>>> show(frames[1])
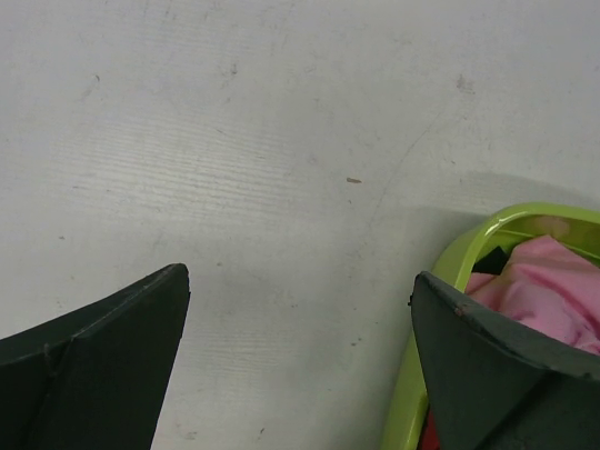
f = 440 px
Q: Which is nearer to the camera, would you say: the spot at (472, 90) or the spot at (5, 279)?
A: The spot at (5, 279).
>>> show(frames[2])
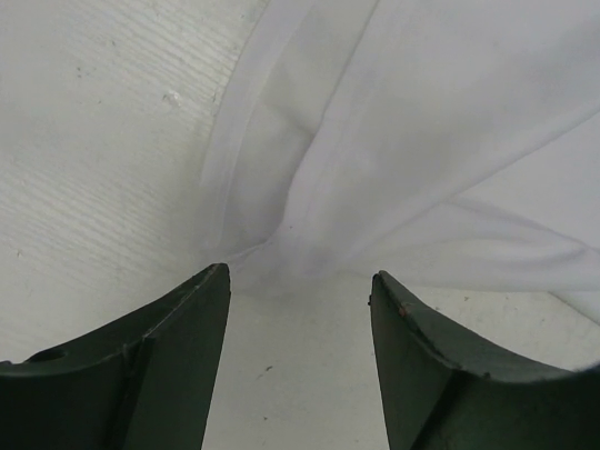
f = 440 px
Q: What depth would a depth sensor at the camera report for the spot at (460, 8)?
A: Depth: 22.6 cm.
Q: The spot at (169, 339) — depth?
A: Somewhere near 9.2 cm.
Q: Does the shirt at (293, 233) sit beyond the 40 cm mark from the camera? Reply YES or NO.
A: NO
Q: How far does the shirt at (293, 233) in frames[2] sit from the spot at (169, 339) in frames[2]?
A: My estimate is 14.3 cm.
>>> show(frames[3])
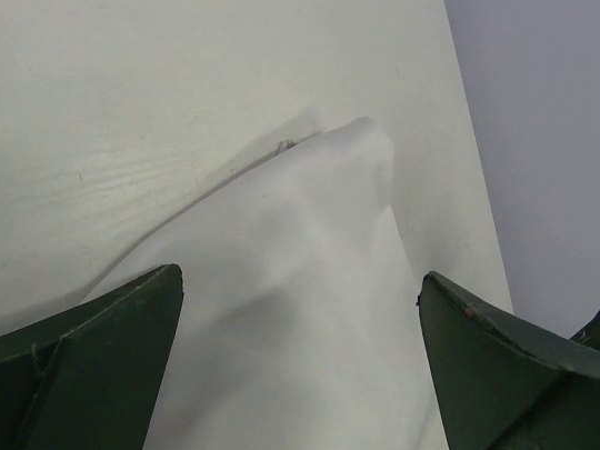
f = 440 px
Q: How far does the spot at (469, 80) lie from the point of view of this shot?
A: The depth is 67.9 cm.
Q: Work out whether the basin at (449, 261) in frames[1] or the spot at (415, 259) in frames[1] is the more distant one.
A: Farther: the spot at (415, 259) in frames[1]
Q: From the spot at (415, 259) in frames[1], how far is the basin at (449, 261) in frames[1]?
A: Roughly 4.9 cm in a straight line.
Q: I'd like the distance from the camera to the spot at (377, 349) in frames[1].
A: Estimated at 35.5 cm.
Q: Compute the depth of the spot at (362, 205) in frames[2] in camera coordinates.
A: Looks like 23.6 cm.
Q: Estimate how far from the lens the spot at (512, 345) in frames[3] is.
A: Roughly 8.1 cm.
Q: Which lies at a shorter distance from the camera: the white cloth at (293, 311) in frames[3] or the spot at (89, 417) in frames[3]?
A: The spot at (89, 417) in frames[3] sits closer.
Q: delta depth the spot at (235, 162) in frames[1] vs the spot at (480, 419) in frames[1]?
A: 24.6 cm.
